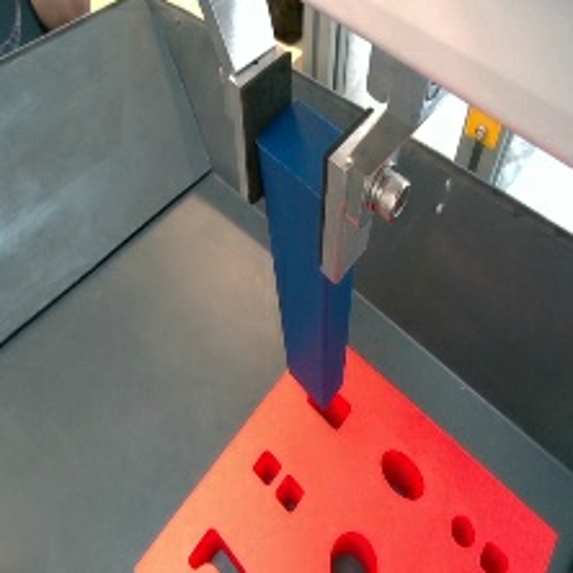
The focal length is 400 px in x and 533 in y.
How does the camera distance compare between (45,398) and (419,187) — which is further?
(45,398)

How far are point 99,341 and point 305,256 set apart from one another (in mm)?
371

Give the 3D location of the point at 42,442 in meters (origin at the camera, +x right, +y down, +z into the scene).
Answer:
(-0.244, 0.117, 0.392)

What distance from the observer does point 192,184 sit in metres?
0.58

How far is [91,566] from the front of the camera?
33.7 centimetres

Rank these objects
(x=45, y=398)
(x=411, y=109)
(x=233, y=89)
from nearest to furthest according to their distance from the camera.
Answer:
(x=411, y=109)
(x=233, y=89)
(x=45, y=398)

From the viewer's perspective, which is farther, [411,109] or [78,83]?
[78,83]

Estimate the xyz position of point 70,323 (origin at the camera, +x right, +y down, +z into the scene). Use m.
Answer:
(-0.251, 0.033, 0.462)

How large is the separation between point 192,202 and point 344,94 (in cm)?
23.1

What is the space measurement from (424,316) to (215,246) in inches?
10.34

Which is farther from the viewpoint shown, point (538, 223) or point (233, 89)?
point (538, 223)

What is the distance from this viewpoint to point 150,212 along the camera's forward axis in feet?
1.77

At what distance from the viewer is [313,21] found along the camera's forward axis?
0.47 m

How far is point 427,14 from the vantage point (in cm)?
7.0

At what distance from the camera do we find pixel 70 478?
0.37 meters

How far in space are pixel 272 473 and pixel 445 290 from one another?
0.21 meters

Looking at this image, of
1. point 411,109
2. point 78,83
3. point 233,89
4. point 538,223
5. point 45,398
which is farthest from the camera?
point 78,83

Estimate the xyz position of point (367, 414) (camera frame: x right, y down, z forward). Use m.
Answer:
(0.071, 0.084, 0.352)

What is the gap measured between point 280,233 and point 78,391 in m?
0.35

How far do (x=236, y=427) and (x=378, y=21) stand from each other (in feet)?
1.18

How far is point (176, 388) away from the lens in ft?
1.38

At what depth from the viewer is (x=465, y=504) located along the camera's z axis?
1.029ft

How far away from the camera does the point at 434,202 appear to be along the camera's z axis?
377mm
